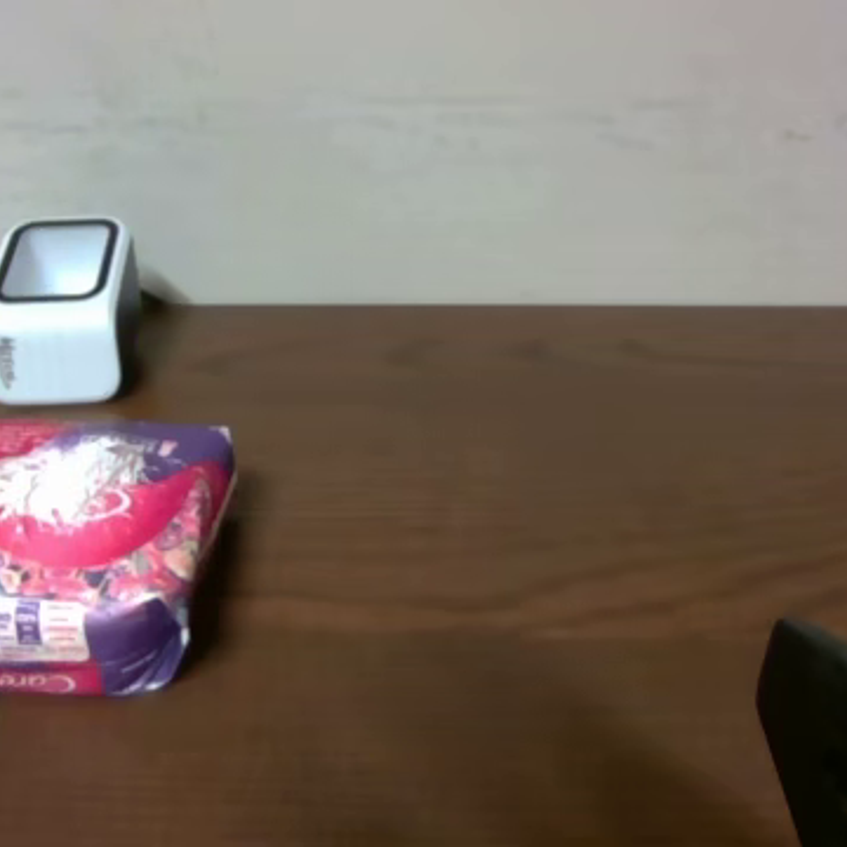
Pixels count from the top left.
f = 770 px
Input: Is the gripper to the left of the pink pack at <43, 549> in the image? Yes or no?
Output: No
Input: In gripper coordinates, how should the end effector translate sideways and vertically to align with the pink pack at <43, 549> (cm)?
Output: left by 11.8, down by 8.7
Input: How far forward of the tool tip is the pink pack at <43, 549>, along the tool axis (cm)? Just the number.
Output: 16.1
